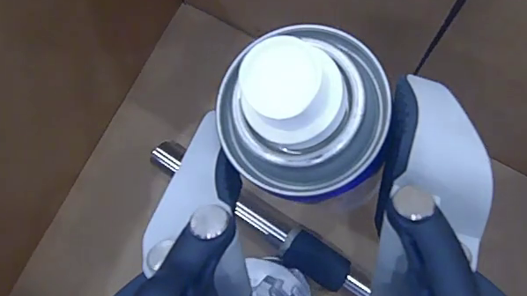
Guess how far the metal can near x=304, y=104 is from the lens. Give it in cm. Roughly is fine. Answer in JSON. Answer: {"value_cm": 9}
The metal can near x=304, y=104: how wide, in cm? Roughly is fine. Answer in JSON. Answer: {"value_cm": 4}
